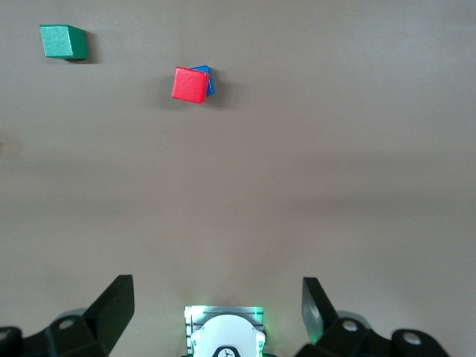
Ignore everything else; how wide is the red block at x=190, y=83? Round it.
5 cm.

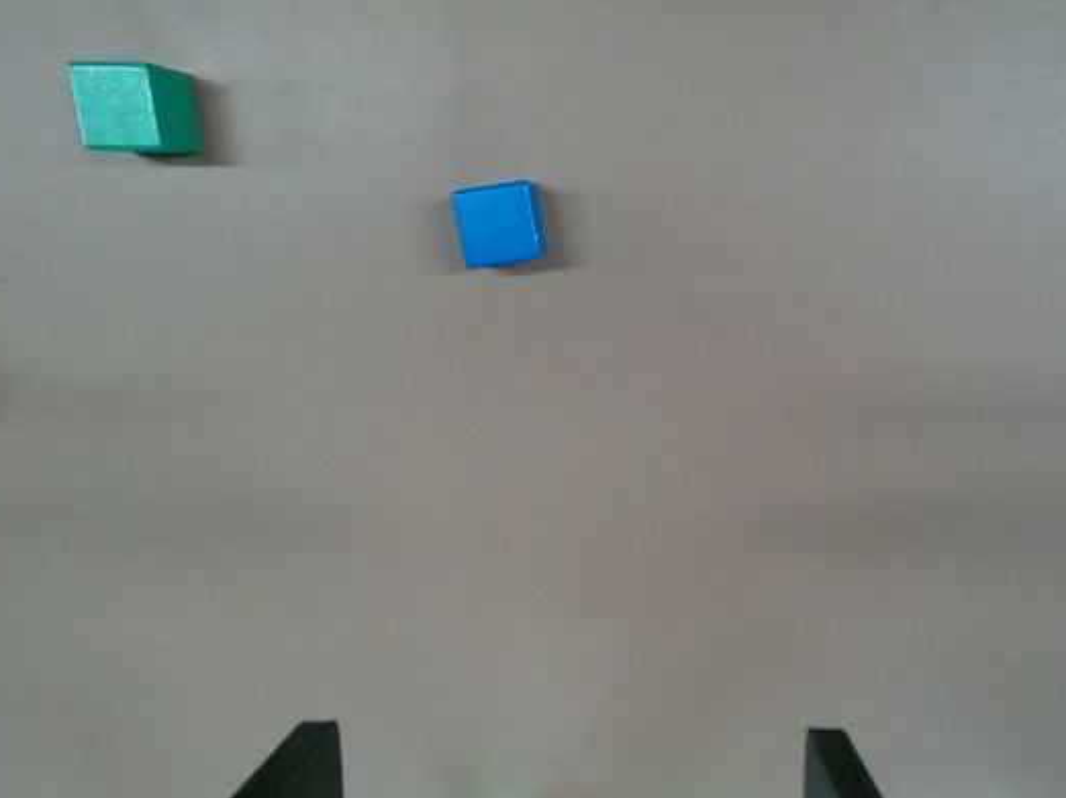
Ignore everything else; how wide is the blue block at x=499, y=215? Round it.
5 cm.

